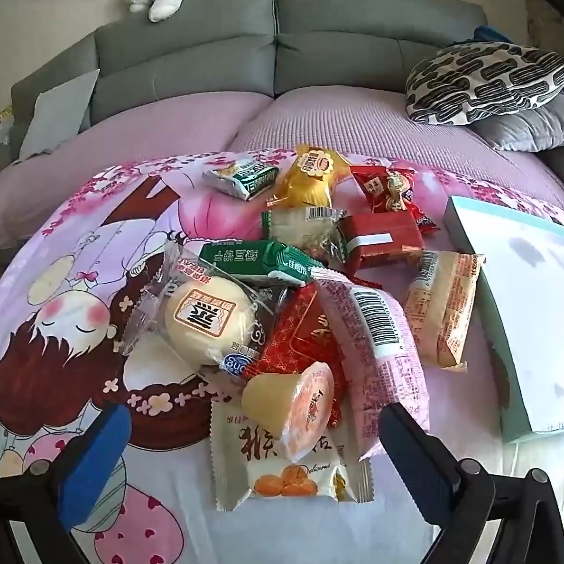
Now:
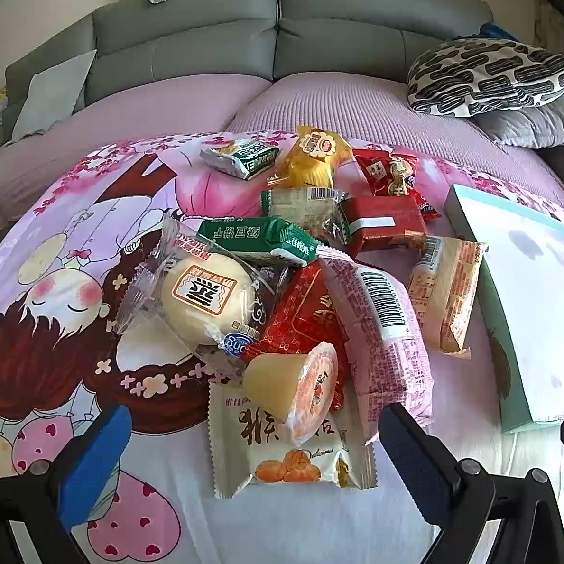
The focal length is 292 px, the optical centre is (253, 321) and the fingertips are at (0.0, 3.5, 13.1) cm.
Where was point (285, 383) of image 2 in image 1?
[279, 402]
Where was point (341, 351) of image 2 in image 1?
[337, 369]
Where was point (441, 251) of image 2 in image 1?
[437, 266]
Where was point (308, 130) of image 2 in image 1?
[305, 149]
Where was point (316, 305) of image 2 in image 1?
[314, 325]
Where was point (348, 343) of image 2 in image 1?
[344, 361]
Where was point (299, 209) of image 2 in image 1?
[297, 230]
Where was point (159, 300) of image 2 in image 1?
[162, 323]
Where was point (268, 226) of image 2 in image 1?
[265, 249]
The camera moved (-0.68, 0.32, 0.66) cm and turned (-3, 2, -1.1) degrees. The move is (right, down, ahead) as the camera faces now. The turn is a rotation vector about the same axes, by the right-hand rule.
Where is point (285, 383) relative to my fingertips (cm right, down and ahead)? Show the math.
In image 1: (279, 402)
Lens distortion: small
Corrected for the turn = (279, 402) rotated by (3, -2, 1.1) degrees = (267, 386)
Shift in x = 267 - 285 = -18 px
Pixels from centre = 267 - 253 = 14 px
Depth = (focal length * move right - pixels from centre * move ahead) / shift = (292 * (-0.68) - 14 * 0.66) / (-18) = (-198.56 - 9.24) / (-18) = -207.8 / (-18) = 11.5 cm
Right of the camera = (x - centre x) * depth / focal length = (285 - 253) * 11.5 / 292 = 1.3 cm
Down from the camera = (y - centre y) * depth / focal length = (383 - 321) * 11.5 / 292 = 2.4 cm
Offset = (right, down, depth) - fingertips = (1.3, 2.4, 11.5) - (0.0, 3.5, 13.1) = (1.3, -1.1, -1.6) cm
If I closed now, would that point be between the fingertips? maybe
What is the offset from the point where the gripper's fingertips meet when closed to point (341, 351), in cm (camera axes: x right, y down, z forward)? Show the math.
In image 1: (337, 369)
Lens distortion: small
Corrected for the turn = (337, 369) rotated by (3, -2, 1.1) degrees = (325, 355)
Shift in x = 325 - 341 = -16 px
Pixels from centre = 325 - 253 = 72 px
Depth = (focal length * move right - pixels from centre * move ahead) / shift = (292 * (-0.68) - 72 * 0.66) / (-16) = (-198.56 - 47.52) / (-16) = -246.08 / (-16) = 15.4 cm
Right of the camera ≈ 4.8 cm
Down from the camera ≈ 1.6 cm
Offset = (right, down, depth) - fingertips = (4.8, 1.6, 15.4) - (0.0, 3.5, 13.1) = (4.8, -1.9, 2.3) cm
If I closed now, would that point be between the fingertips? no
